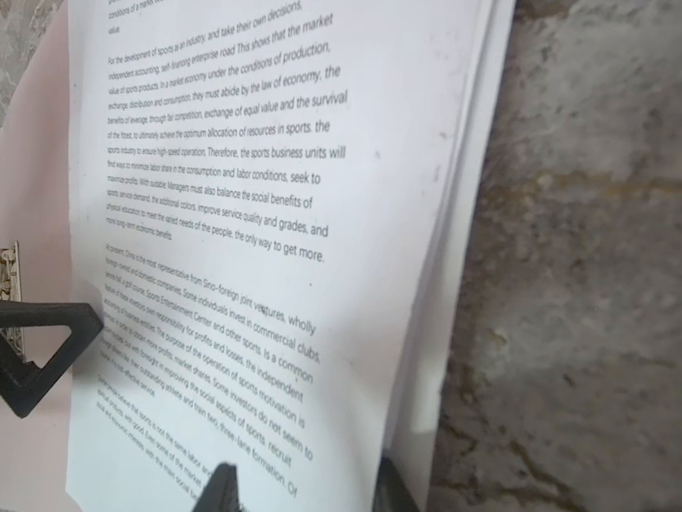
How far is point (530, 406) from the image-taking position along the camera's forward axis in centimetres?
8.9

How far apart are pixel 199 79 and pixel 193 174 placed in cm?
3.2

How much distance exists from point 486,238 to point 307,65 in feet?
0.21

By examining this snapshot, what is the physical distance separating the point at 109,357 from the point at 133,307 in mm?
36

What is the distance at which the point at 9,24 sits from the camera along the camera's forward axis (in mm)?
327

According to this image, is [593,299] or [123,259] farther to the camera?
[123,259]

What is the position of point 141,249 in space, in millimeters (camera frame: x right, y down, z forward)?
(-88, -3, 177)

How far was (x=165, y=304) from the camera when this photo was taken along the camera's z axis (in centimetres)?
16.5

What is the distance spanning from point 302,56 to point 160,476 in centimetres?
16.2

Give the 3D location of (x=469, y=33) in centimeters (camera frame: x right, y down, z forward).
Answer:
(2.6, -4.4, 9.1)

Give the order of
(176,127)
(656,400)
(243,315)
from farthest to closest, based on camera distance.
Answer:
(176,127) → (243,315) → (656,400)

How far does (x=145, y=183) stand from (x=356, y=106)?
111mm

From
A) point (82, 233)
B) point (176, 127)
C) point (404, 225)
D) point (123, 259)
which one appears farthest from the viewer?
point (82, 233)

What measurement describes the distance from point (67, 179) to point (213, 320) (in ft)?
0.51

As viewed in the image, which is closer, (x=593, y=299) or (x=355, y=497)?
(x=593, y=299)

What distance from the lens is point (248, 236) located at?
0.437ft

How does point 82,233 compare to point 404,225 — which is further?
point 82,233

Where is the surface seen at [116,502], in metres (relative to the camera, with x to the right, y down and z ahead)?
(-0.110, 0.112, 0.198)

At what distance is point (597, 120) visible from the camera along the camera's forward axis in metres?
0.08

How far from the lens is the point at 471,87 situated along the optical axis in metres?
0.09

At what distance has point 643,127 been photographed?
0.252 ft

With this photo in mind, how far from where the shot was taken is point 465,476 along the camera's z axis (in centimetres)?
9.7

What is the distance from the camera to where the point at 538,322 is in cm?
8.7
